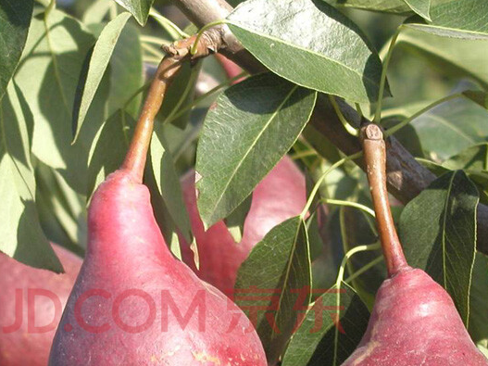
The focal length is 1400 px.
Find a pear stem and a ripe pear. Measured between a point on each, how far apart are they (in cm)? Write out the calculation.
Pear stem: pixel (381, 196), depth ≈ 41.4 cm
Ripe pear: pixel (151, 358), depth ≈ 39.7 cm
Difference across the image ≈ 8.3 cm
Depth difference = 41.4 - 39.7 = 1.7 cm
Distance = √(difference across the image² + depth difference²) = √(8.3² + 1.7²) = 8.5 cm
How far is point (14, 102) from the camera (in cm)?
51.3
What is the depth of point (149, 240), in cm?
42.0
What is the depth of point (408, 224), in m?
0.442
